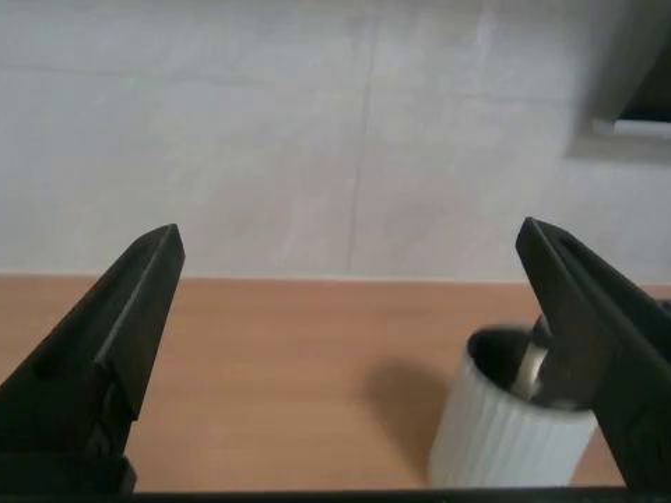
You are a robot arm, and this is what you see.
* **nearer the camera, the spot at column 17, row 158 or the spot at column 477, row 263:** The spot at column 17, row 158
* **depth at the spot at column 208, row 189:** 874 millimetres
* **estimated 3D distance, the spot at column 17, row 158 to the spot at column 234, row 252:** 426 millimetres
* **range to the spot at column 298, row 440:** 573 millimetres
* **line length the spot at column 513, row 37 to the spot at column 477, row 263:** 467 millimetres
* **depth at the spot at column 140, row 185:** 851 millimetres
